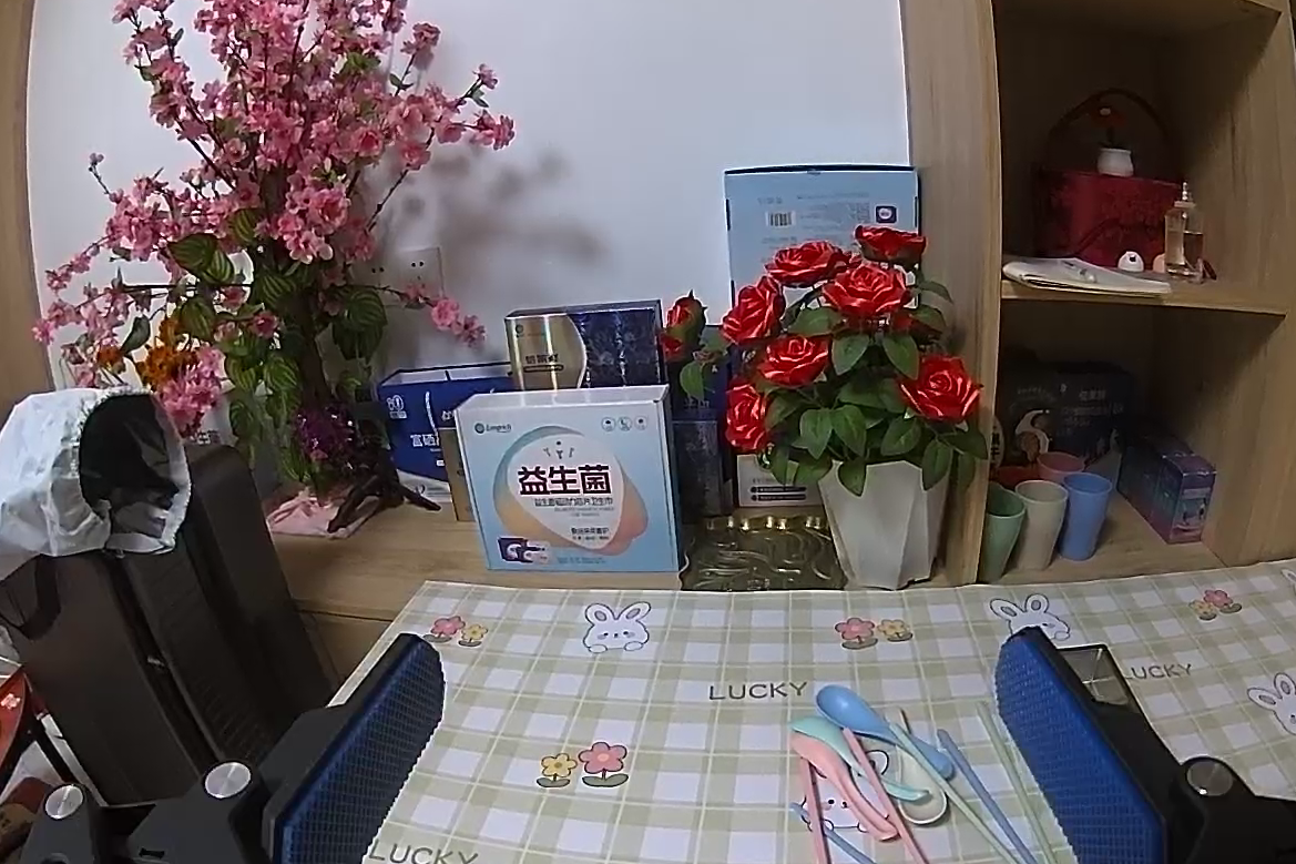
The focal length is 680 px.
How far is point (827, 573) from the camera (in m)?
0.85
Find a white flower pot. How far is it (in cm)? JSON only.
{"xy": [887, 530], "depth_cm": 75.5}
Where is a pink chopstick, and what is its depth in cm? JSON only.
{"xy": [814, 805], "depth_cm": 47.5}
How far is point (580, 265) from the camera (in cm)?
104.0
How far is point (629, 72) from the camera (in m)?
0.92
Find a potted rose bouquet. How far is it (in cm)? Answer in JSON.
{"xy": [850, 395], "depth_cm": 64.3}
